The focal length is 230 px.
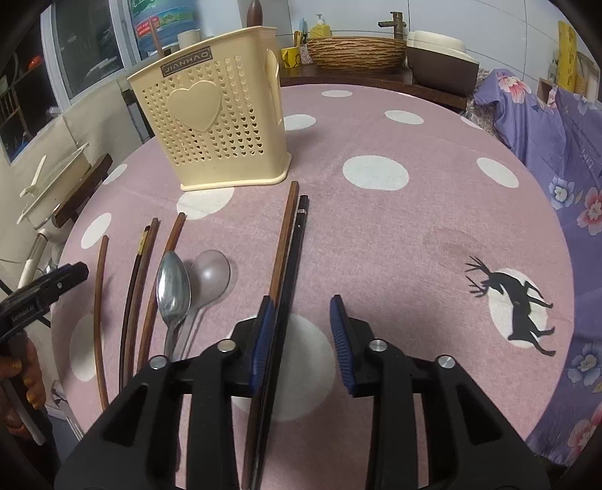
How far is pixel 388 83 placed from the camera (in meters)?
0.543

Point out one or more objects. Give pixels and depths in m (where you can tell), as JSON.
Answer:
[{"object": "purple flowered cloth", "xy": [557, 125]}, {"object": "wooden-handled spoon", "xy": [255, 12]}, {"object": "cream perforated utensil holder", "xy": [215, 129], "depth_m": 0.185}, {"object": "clear spoon", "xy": [209, 278]}, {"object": "metal spoon", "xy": [172, 290], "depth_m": 0.140}]

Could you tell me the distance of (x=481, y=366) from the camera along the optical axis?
0.097 metres

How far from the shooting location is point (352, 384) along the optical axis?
0.066m

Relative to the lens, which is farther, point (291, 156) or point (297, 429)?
point (291, 156)

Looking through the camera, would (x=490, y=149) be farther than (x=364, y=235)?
Yes

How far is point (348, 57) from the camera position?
0.561 m

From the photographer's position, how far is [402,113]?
342mm

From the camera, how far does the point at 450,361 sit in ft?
0.211

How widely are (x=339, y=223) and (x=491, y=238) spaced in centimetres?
14.4

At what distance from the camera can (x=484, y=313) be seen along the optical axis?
0.390 ft

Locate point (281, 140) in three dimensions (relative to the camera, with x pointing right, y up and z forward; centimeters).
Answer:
(-2.1, 10.7, 22.2)

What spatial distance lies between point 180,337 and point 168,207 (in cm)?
16.3

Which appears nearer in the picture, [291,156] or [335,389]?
[335,389]

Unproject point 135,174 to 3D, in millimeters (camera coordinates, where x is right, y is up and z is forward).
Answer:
(-295, 121, 319)

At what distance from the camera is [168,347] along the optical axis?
130 millimetres

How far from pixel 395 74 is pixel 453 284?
2.711ft

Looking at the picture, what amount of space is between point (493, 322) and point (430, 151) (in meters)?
0.226
